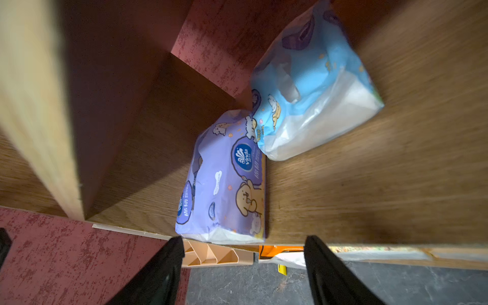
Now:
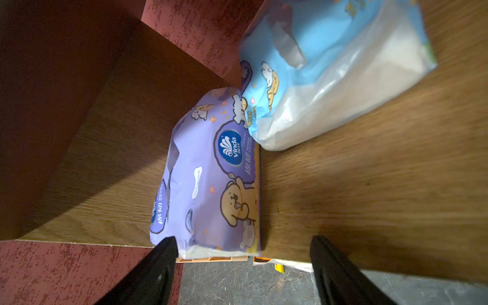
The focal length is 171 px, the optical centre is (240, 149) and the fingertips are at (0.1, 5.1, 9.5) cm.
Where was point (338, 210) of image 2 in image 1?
[322, 204]
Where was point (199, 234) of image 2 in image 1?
[220, 219]
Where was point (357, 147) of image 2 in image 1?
[337, 159]
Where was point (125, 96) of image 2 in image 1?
[158, 114]
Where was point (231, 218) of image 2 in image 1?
[243, 210]
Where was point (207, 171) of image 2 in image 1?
[226, 174]
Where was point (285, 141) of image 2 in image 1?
[285, 153]
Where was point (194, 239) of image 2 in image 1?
[217, 222]
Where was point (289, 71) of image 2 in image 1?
[287, 105]
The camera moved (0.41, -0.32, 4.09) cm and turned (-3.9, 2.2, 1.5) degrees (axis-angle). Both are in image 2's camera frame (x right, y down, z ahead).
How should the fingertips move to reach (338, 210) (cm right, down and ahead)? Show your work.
Same point in image 1: (322, 204)
Lens distortion: small
Corrected for the turn = (322, 204) rotated by (3.9, -2.2, -1.5) degrees = (314, 189)
Disparity in x = 314 - 338 = -24 px
Pixels from centre = 314 - 240 = 74 px
Depth = (focal length * move right - pixels from centre * move ahead) / disparity = (171 * 0.41 - 74 * 4.09) / (-24) = (70.11 - 302.66) / (-24) = -232.55 / (-24) = 9.7 cm
Right of the camera ≈ 5.6 cm
Down from the camera ≈ 3.2 cm
From the fingertips = (right, down, depth) - fingertips = (5.6, 3.2, 9.7) - (0.1, 5.1, 9.5) = (5.5, -1.9, 0.2) cm
Between the fingers? no
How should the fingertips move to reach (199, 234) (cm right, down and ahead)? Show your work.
Same point in image 1: (220, 219)
Lens distortion: small
Corrected for the turn = (220, 219) rotated by (3.9, -2.2, -1.5) degrees = (216, 207)
Disparity in y = 207 - 234 = -27 px
Pixels from centre = 207 - 149 = 58 px
Depth = (focal length * move down - pixels from centre * move ahead) / disparity = (171 * (-0.32) - 58 * 4.09) / (-27) = (-54.72 - 237.22) / (-27) = -291.94 / (-27) = 10.8 cm
Right of the camera ≈ -2.6 cm
Down from the camera ≈ 5.0 cm
From the fingertips = (right, down, depth) - fingertips = (-2.6, 5.0, 10.8) - (0.1, 5.1, 9.5) = (-2.7, -0.1, 1.3) cm
Between the fingers? maybe
